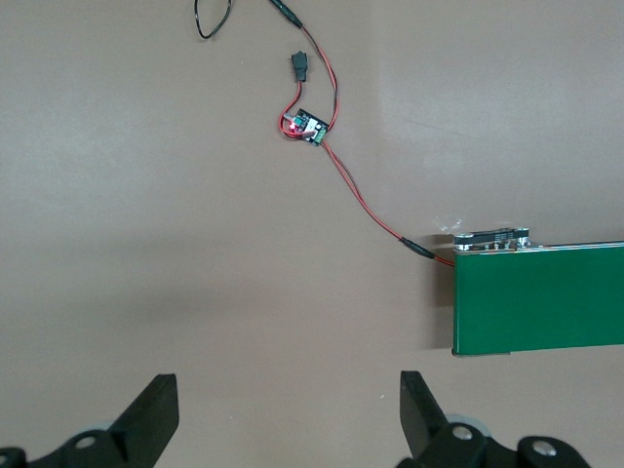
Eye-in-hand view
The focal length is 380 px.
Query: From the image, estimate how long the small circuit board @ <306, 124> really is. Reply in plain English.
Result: Estimated 4.9 cm.
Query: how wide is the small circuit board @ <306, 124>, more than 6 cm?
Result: No.
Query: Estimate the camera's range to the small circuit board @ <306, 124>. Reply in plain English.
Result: The camera is 54.2 cm from the small circuit board @ <306, 124>.
